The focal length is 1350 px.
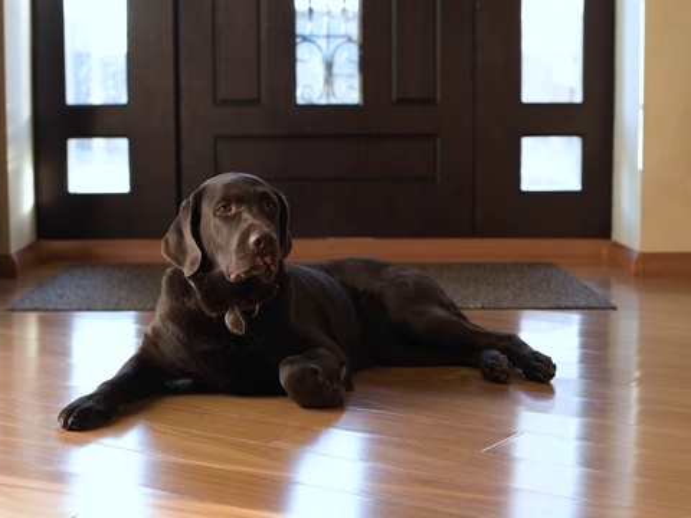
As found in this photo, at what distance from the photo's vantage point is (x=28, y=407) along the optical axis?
2.99 meters

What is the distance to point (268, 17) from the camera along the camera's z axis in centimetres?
554

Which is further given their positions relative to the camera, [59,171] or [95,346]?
[59,171]

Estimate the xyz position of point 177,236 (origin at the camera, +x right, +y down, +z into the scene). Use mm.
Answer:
(-378, -50, 3033)

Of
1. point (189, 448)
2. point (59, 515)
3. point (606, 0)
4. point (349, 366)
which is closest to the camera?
point (59, 515)

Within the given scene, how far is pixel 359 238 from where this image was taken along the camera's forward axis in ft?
18.5

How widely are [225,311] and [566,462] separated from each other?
86cm

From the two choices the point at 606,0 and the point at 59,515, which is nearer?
the point at 59,515

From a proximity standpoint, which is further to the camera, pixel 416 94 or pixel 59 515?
pixel 416 94

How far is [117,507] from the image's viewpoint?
87.4 inches

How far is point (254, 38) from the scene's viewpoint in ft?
18.2

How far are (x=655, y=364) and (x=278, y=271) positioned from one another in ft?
3.56

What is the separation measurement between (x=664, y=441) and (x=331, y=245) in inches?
120

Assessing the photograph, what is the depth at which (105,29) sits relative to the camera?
5.59 m

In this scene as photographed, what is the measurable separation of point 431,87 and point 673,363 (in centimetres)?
235

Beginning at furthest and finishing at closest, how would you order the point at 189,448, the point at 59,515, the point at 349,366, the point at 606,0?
1. the point at 606,0
2. the point at 349,366
3. the point at 189,448
4. the point at 59,515

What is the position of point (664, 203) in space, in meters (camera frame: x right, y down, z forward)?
(1.23, -0.21, 5.21)

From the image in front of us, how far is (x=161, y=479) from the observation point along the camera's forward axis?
7.85 ft

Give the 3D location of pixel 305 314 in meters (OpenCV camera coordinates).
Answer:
(-0.09, 0.13, 3.13)

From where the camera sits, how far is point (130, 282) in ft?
16.4

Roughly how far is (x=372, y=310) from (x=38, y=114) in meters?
2.63

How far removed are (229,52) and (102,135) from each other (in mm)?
633

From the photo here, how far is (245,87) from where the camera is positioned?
5.59 m
